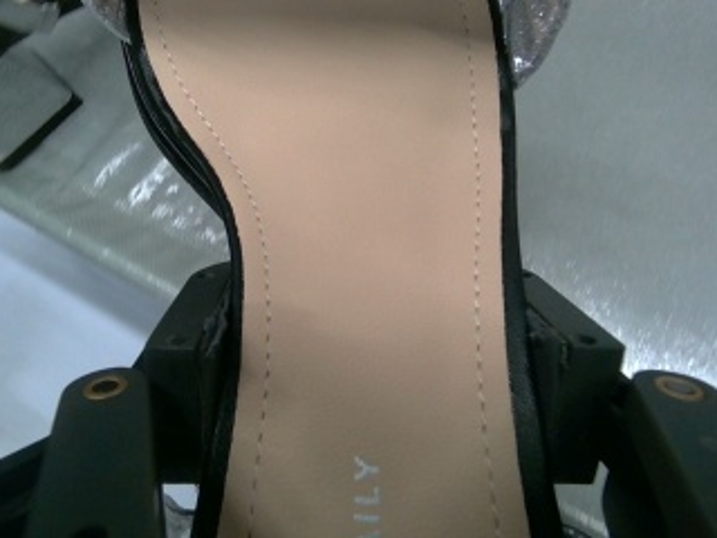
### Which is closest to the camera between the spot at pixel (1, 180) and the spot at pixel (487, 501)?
the spot at pixel (487, 501)

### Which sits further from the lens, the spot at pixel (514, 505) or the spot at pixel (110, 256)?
the spot at pixel (110, 256)

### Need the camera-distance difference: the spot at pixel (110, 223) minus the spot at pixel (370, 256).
95 mm

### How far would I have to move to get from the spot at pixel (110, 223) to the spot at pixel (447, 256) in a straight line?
144 mm

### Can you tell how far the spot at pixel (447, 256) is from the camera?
82 mm

